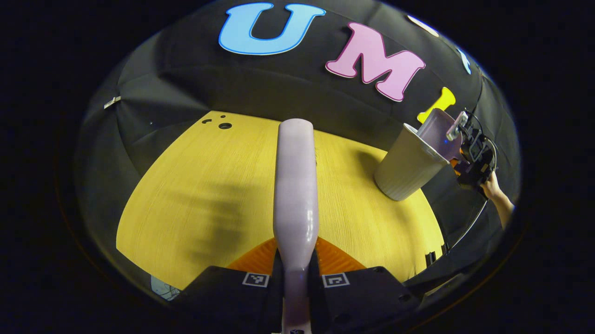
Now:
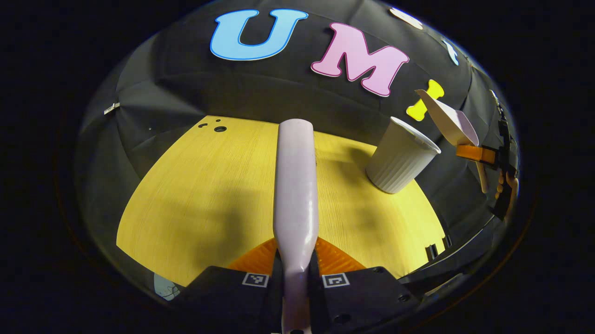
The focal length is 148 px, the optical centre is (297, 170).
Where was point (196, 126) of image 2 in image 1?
[200, 121]
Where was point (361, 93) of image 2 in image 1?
[375, 96]
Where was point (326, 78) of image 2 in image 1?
[340, 78]
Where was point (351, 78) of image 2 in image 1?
[366, 80]
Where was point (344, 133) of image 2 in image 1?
[354, 136]
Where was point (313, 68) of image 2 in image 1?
[328, 67]
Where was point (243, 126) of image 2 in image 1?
[250, 124]
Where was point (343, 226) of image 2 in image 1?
[348, 230]
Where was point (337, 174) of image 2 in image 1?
[344, 177]
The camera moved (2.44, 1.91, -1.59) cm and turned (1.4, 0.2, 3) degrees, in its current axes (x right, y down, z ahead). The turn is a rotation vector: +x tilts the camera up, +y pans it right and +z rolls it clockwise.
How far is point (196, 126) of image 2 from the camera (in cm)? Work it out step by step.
In image 1: (200, 121)
Lens distortion: too large to triangulate
Estimated depth ≈ 52.6 cm
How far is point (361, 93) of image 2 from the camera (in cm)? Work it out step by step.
In image 1: (375, 96)
Lens distortion: too large to triangulate
Estimated depth ≈ 48.5 cm
